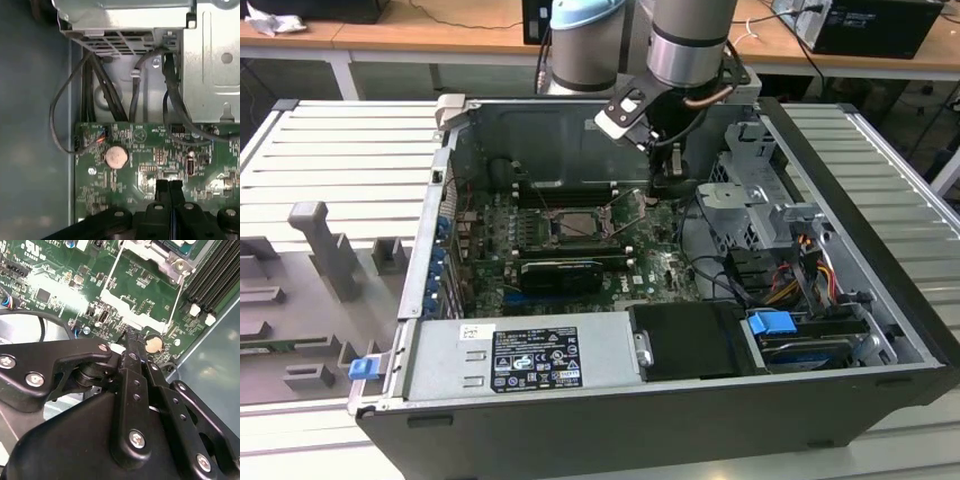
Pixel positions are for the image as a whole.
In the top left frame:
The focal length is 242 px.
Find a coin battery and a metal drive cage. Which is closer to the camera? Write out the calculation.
Coin battery: pixel (116, 157), depth ≈ 21.3 cm
Metal drive cage: pixel (226, 65), depth ≈ 13.3 cm
Depths: 13.3 < 21.3
Answer: metal drive cage
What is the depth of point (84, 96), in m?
0.23
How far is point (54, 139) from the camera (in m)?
0.18
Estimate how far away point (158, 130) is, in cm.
21.7
